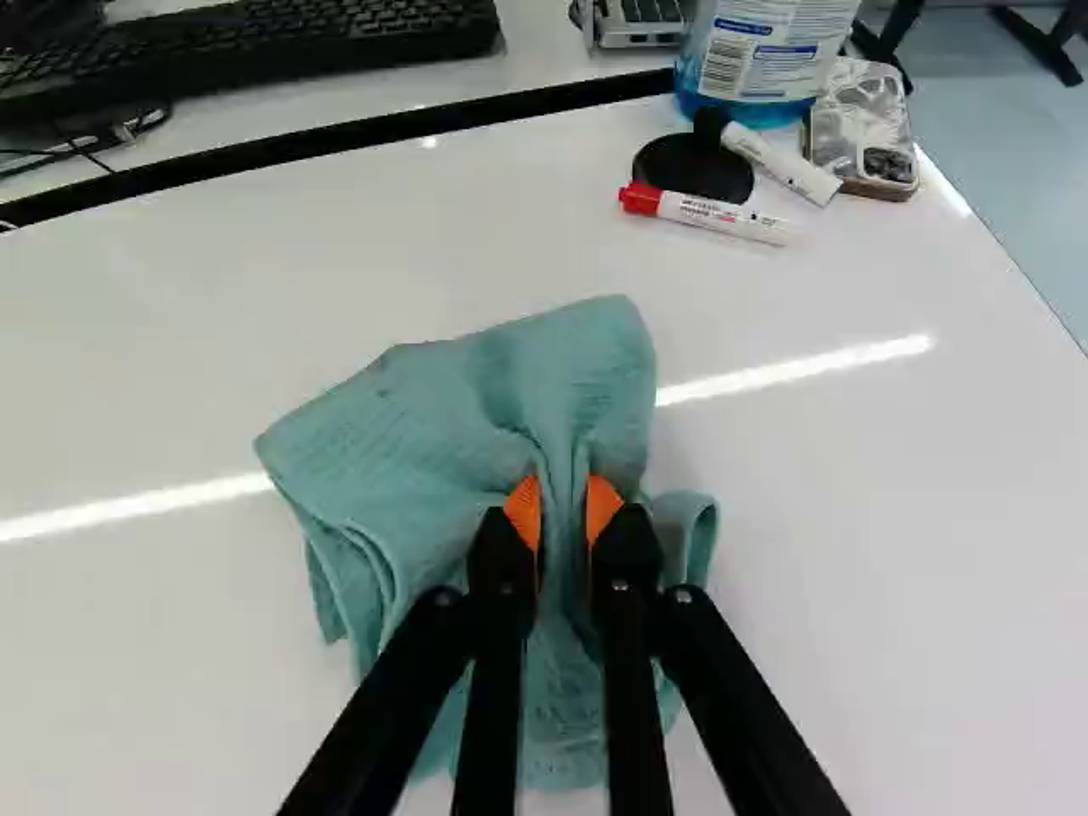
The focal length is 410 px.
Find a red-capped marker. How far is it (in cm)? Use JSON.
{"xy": [640, 199], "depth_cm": 27.9}
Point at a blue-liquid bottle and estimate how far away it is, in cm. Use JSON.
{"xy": [757, 58], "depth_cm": 27.1}
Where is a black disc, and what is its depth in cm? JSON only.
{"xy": [677, 162], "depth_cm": 30.3}
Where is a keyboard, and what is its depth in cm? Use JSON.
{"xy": [206, 50], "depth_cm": 31.4}
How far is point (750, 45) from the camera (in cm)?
26.5
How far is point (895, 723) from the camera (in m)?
0.175
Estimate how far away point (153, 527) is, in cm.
21.1
